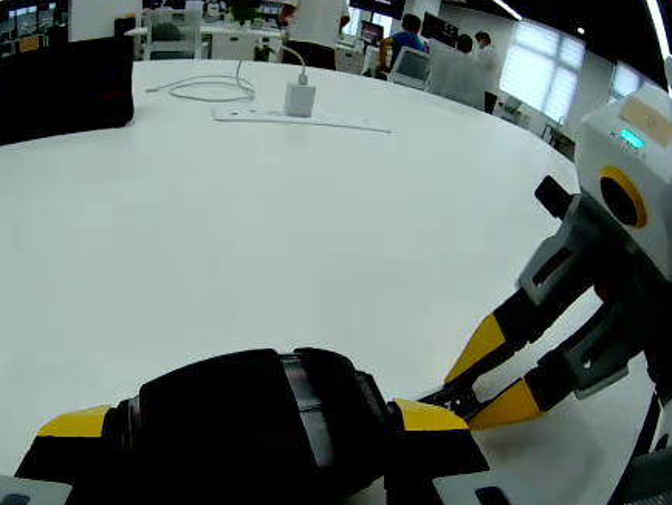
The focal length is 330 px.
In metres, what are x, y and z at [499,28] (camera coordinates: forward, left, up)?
(4.511, -3.295, 3.986)

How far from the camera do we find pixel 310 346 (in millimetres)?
179

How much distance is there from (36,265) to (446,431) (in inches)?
9.65

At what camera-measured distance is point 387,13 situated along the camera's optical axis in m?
3.127

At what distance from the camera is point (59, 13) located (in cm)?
282.5

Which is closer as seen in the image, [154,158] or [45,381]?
[45,381]

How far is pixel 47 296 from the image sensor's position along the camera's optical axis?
14.0 cm

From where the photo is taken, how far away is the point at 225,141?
0.354 metres

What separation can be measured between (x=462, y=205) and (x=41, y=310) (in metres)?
0.421

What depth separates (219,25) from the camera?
8.669ft

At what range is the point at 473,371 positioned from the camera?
0.169 meters

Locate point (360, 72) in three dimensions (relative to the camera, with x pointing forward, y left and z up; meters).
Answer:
(3.127, -0.333, 1.892)

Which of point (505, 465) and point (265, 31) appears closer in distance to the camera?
point (505, 465)

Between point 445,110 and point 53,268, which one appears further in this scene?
point 445,110

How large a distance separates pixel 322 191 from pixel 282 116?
0.211 metres

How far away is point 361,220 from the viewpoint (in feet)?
0.954

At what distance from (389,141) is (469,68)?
4.311 feet
